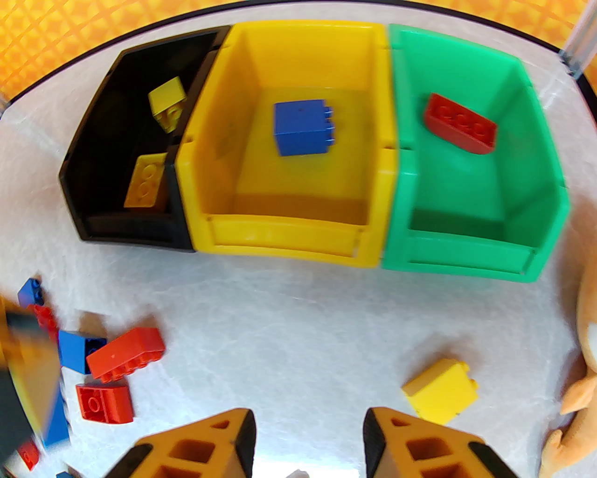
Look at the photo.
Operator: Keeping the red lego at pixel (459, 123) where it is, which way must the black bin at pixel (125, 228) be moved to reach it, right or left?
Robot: Right.
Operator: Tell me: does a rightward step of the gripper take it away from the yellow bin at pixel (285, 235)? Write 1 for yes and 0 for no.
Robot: 1
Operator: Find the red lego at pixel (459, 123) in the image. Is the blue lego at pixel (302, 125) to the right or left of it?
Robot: Left.
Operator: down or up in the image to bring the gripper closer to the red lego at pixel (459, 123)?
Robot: Up.
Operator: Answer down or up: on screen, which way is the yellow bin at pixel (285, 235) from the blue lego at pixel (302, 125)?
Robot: Down.
